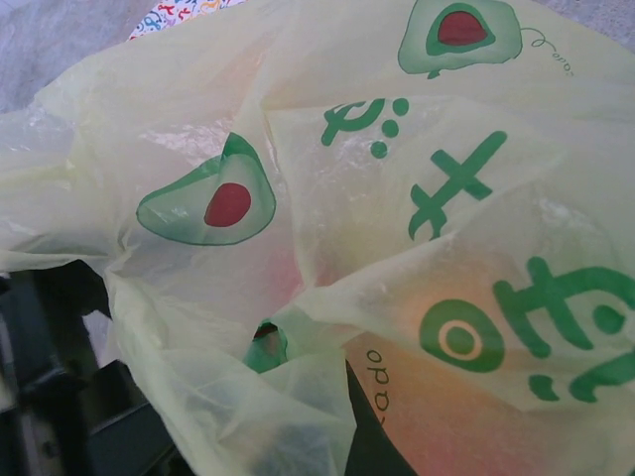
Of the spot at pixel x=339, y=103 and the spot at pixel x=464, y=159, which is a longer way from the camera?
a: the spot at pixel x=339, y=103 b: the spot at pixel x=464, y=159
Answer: a: the spot at pixel x=339, y=103
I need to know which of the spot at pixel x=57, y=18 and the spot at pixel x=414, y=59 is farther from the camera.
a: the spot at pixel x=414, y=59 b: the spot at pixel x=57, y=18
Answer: b: the spot at pixel x=57, y=18
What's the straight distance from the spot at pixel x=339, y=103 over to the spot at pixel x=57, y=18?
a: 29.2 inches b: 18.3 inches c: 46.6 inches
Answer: b: 18.3 inches
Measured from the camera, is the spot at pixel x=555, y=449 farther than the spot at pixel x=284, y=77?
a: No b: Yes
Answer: a: No
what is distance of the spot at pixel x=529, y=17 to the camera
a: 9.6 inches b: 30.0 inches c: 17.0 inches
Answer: a: 9.6 inches
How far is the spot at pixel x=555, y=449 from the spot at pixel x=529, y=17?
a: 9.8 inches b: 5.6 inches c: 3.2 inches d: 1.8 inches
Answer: a: 9.8 inches
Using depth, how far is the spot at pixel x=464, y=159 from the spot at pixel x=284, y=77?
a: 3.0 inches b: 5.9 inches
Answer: b: 5.9 inches
